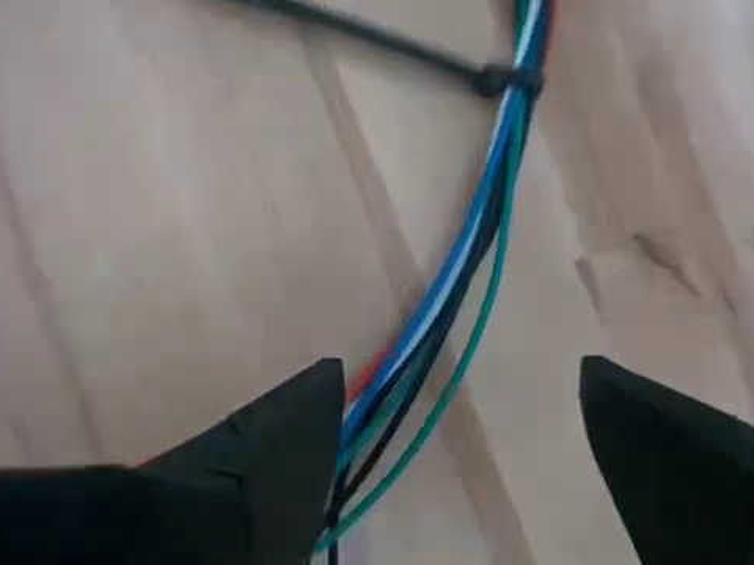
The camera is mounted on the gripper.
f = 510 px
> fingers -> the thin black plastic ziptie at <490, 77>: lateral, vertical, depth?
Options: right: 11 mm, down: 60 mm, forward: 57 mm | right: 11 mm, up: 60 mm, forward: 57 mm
right: 11 mm, up: 60 mm, forward: 57 mm
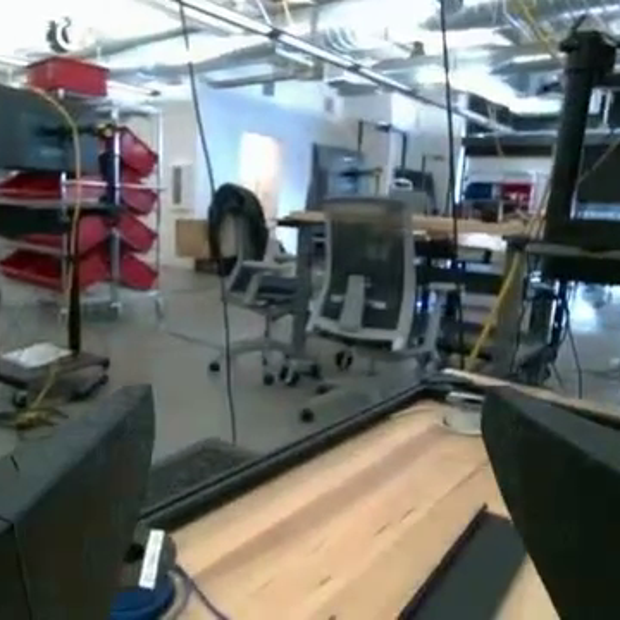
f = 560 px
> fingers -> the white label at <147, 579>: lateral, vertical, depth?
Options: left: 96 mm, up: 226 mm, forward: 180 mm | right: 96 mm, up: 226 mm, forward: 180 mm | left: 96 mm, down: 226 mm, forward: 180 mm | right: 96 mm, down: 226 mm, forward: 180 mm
left: 96 mm, down: 226 mm, forward: 180 mm
